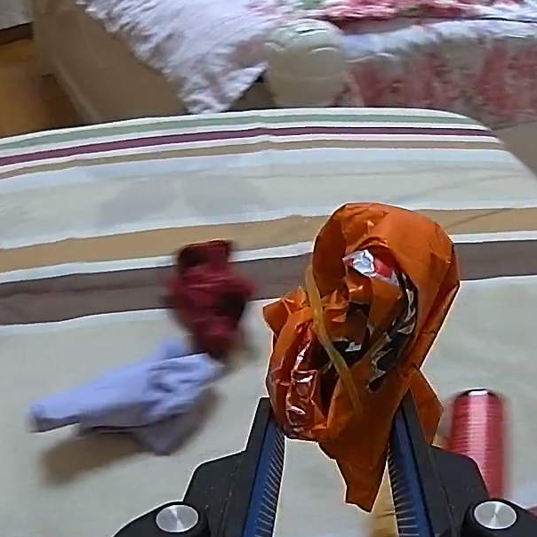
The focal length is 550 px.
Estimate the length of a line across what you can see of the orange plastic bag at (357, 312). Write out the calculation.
True size ~ 5.3 cm
Endpoints: (337, 465), (373, 203)
Size in pixels = sqrt((373 - 337)**2 + (465 - 203)**2) = 264 px
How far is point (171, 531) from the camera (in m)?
0.072
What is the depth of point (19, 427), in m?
0.186
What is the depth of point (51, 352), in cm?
21.6
